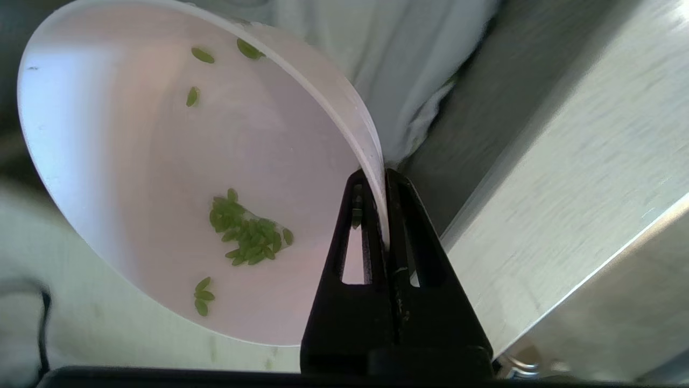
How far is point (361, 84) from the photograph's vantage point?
1.238ft

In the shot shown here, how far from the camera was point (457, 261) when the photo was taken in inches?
10.30

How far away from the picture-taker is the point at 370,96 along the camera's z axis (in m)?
0.381

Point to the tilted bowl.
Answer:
(161,161)
